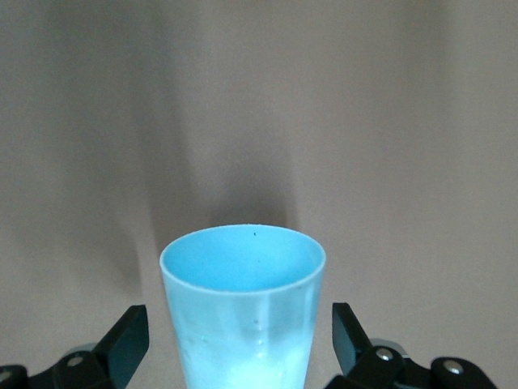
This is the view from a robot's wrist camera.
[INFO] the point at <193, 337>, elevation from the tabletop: 5 centimeters
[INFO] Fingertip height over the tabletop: 2 centimeters
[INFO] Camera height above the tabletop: 18 centimeters
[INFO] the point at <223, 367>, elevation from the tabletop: 5 centimeters
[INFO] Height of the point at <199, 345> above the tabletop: 5 centimeters
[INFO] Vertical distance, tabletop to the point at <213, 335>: 5 centimeters
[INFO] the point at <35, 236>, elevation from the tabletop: 0 centimeters
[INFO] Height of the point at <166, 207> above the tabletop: 0 centimeters
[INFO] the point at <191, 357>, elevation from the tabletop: 4 centimeters
